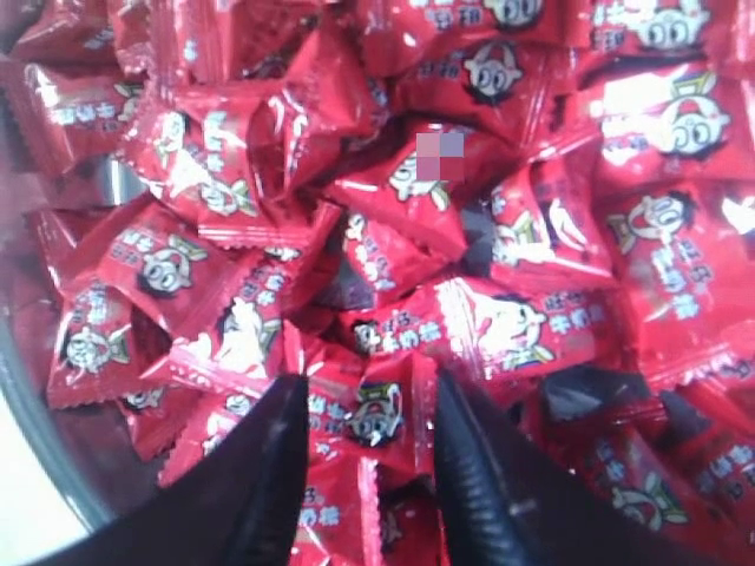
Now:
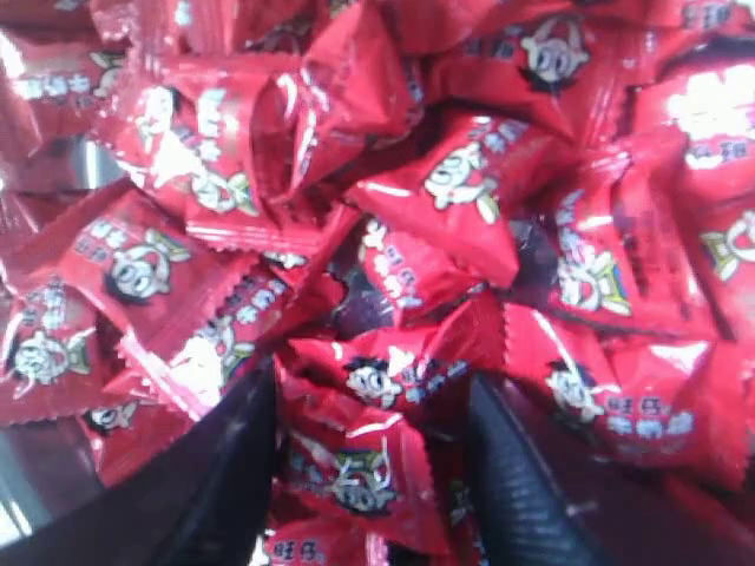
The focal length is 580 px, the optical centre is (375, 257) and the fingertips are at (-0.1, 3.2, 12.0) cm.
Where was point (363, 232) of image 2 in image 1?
[346, 226]
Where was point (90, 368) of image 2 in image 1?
[129, 358]
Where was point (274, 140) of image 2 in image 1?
[267, 151]
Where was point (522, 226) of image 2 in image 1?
[472, 215]
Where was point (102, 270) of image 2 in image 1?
[134, 271]
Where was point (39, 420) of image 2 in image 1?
[88, 403]
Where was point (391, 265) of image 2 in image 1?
[368, 253]
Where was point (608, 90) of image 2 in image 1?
[539, 100]
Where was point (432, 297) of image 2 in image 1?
[403, 280]
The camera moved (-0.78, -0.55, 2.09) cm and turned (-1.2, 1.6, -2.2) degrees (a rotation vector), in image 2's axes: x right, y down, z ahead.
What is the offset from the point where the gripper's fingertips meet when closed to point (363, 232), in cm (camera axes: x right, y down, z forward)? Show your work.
In image 1: (346, 226)
Lens distortion: small
With the camera's turn undone = (346, 226) rotated by (1.2, -1.6, 2.2) degrees = (331, 212)
Disparity in x = 331 − 363 = -32 px
Pixels from centre = 331 − 375 = -44 px
Depth = (focal length × move right − pixels from centre × move ahead) / disparity = (580 × (-0.78) − (-44) × 2.09) / (-32) = (-452.4 − (-91.96)) / (-32) = -360.44 / (-32) = 11.3 cm
Right of the camera = (x − centre x) × depth / focal length = (363 − 375) × 11.3 / 580 = -0.2 cm
Down from the camera = (y − centre y) × depth / focal length = (232 − 257) × 11.3 / 580 = -0.5 cm
Offset = (right, down, depth) − fingertips = (-0.2, -0.5, 11.3) − (-0.1, 3.2, 12.0) = (-0.1, -3.7, -0.7) cm
If I closed now, would that point be between the fingertips? no
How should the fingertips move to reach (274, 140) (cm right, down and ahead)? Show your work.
In image 1: (267, 151)
Lens distortion: small
With the camera's turn undone = (267, 151) rotated by (1.2, -1.6, 2.2) degrees = (254, 133)
Disparity in x = 254 − 274 = -20 px
Pixels from centre = 254 − 375 = -121 px
Depth = (focal length × move right − pixels from centre × move ahead) / disparity = (580 × (-0.78) − (-121) × 2.09) / (-20) = (-452.4 − (-252.89)) / (-20) = -199.51 / (-20) = 10.0 cm
Right of the camera = (x − centre x) × depth / focal length = (274 − 375) × 10.0 / 580 = -1.7 cm
Down from the camera = (y − centre y) × depth / focal length = (140 − 257) × 10.0 / 580 = -2.0 cm
Offset = (right, down, depth) − fingertips = (-1.7, -2.0, 10.0) − (-0.1, 3.2, 12.0) = (-1.6, -5.2, -2.0) cm
If I closed now, would that point be between the fingertips? no
